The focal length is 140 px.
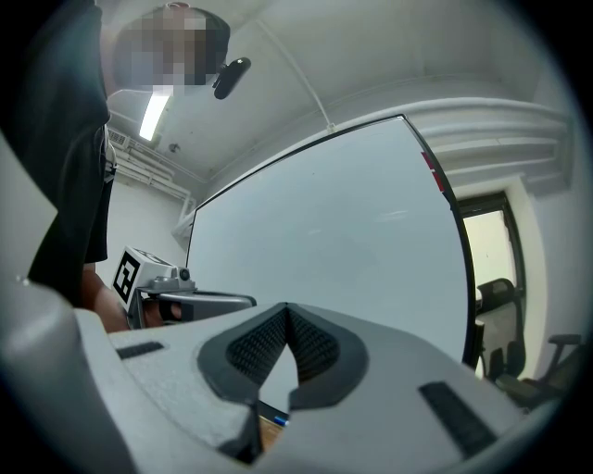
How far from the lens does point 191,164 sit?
7.498ft

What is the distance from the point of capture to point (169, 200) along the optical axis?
7.266 feet

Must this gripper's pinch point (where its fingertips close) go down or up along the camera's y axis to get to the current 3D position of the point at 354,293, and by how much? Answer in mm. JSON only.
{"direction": "down", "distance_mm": 81}

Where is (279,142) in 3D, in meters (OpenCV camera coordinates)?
(-0.216, -1.304, 1.729)

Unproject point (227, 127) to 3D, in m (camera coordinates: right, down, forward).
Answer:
(-1.041, -1.678, 1.718)

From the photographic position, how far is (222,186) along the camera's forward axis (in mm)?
2261

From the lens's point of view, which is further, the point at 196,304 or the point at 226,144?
the point at 226,144

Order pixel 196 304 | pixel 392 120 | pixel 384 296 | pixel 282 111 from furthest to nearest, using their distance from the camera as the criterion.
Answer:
pixel 282 111
pixel 392 120
pixel 384 296
pixel 196 304

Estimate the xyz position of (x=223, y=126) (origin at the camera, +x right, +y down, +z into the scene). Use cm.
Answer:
(-109.6, -169.0, 169.5)

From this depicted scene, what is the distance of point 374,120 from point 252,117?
201.0 centimetres

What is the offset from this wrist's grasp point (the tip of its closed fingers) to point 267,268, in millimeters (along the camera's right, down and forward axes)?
(-82, 51, 331)

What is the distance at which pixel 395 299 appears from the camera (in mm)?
246

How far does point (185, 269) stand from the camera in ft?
0.600

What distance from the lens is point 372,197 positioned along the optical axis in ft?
1.060

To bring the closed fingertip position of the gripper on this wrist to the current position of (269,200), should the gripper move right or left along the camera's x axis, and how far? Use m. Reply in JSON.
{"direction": "left", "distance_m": 0.090}

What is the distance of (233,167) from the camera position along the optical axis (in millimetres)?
2236

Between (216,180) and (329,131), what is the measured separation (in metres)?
2.617

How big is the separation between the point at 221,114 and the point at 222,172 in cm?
112.0

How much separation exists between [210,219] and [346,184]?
28.93 inches

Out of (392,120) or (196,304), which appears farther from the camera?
(392,120)

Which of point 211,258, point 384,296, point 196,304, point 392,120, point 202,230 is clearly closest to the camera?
point 196,304

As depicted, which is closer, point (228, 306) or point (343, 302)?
point (228, 306)

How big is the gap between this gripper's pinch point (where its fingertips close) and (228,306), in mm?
72

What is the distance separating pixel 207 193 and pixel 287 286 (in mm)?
3049

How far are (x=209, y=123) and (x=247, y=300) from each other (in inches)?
104.61

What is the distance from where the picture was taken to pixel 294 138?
158.7 cm

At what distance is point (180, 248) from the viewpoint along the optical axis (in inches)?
90.73
